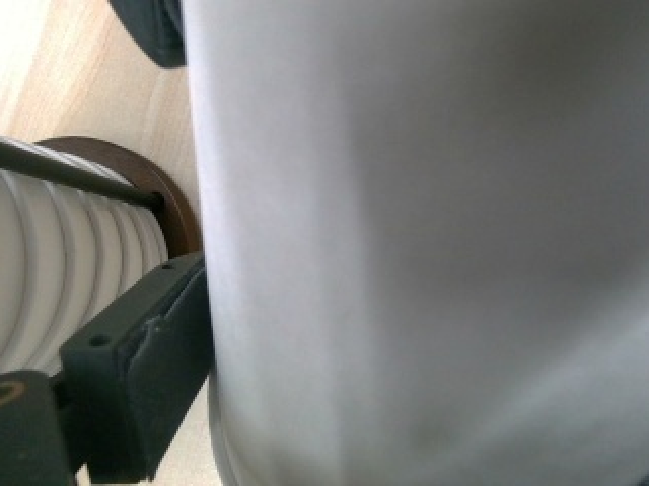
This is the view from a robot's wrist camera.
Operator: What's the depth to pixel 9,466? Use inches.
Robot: 1.8
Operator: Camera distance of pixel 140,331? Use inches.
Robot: 2.6
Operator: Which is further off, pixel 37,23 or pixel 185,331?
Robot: pixel 37,23
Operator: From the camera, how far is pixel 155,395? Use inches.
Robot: 2.6
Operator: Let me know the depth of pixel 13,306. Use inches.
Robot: 4.7
